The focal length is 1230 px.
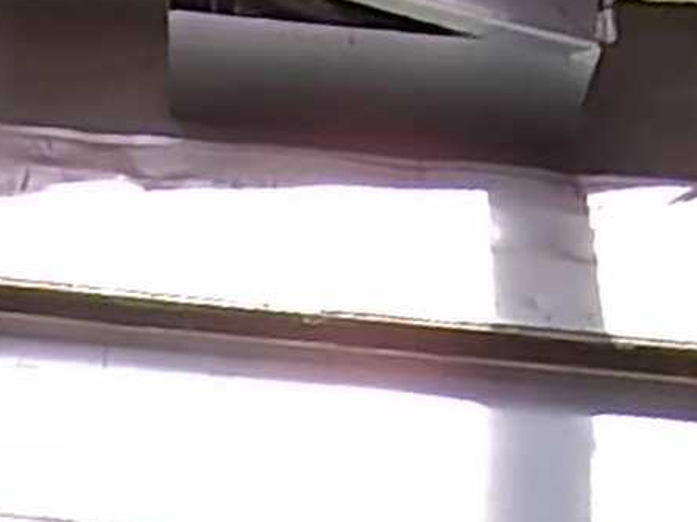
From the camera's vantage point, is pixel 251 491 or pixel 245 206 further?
pixel 245 206

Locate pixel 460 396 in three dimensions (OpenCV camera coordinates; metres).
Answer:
(0.078, 0.095, 0.869)

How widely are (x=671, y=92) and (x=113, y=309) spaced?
0.55 m

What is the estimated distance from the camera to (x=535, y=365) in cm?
87.5

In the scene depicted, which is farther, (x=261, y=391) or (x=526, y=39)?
(x=526, y=39)

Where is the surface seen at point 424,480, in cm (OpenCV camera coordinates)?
(5.1, 14.9, 83.9)

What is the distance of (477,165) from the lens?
1.03 meters

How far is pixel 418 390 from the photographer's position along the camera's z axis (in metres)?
0.87

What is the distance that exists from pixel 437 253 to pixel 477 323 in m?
0.08

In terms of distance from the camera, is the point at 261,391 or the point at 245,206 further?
the point at 245,206

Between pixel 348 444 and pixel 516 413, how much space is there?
11.9 cm

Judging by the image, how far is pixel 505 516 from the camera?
2.717 feet

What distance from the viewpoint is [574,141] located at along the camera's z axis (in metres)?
1.07

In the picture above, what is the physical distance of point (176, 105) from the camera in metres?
1.04

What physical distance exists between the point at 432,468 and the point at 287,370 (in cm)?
12.3

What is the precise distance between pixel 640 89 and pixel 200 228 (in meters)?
0.44

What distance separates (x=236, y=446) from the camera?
0.85m

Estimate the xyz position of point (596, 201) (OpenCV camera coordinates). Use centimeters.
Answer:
(19.5, -4.7, 98.9)

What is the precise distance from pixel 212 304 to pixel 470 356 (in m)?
0.18

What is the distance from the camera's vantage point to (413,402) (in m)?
0.87

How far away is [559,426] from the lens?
2.814 feet
